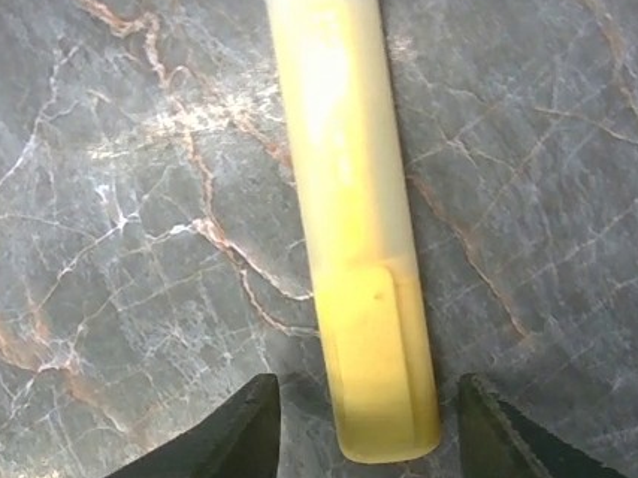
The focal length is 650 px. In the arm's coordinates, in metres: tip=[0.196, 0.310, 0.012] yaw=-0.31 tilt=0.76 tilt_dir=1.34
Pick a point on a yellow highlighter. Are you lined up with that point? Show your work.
Yellow highlighter: pixel (372, 269)
Spot straight below the gripper: (369, 385)
Error right in the image ≈ 0.002 m
Error up in the image ≈ 0.028 m
Image right, in the arm's axes = (cos(yaw), sin(yaw)) = (cos(-0.31), sin(-0.31)) = (0.952, -0.305)
Image up, in the arm's axes = (-sin(yaw), cos(yaw)) = (0.305, 0.952)
Move = error right × image right + error up × image up = 0.002 × (0.952, -0.305) + 0.028 × (0.305, 0.952) = (0.010, 0.026) m
New position = tip + move = (0.196, 0.310) + (0.010, 0.026) = (0.206, 0.336) m
Length of the move = √(0.010² + 0.026²) = 0.028 m
Lined up (within 0.02 m)? 0.028 ≥ 0.02, so no
